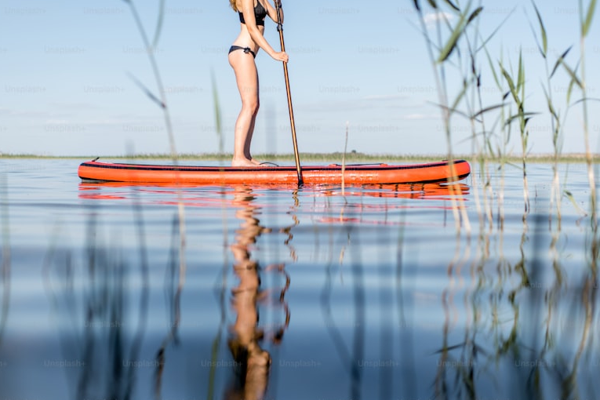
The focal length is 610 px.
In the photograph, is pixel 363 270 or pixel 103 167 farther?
pixel 103 167

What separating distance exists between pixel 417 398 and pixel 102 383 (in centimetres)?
65

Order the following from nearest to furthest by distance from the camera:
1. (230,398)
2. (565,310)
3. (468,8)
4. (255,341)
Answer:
(230,398), (255,341), (565,310), (468,8)

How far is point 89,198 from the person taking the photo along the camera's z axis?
5.54m

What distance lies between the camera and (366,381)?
52.0 inches

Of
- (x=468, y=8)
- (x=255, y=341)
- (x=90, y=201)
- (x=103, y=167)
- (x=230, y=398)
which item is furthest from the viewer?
(x=103, y=167)

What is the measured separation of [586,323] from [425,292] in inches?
21.0

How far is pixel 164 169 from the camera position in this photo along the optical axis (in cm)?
741

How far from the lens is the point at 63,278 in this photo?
2.24m

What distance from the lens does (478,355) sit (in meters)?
1.46

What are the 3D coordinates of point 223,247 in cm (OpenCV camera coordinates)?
(-37, 23, 295)

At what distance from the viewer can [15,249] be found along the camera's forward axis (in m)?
2.91

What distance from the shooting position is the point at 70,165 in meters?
18.2

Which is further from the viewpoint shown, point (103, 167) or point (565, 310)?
point (103, 167)

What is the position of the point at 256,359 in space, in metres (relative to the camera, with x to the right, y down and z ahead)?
(-0.10, 0.37, 1.43)

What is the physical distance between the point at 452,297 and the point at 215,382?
0.96 metres

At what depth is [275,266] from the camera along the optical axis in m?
2.39

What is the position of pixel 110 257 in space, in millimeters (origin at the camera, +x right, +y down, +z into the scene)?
(-751, 229, 2417)

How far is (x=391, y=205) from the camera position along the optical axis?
4.98 metres

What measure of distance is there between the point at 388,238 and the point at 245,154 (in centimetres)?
408

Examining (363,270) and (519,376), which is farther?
(363,270)

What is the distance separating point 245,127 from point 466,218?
4.46 m

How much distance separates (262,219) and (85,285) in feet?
6.08
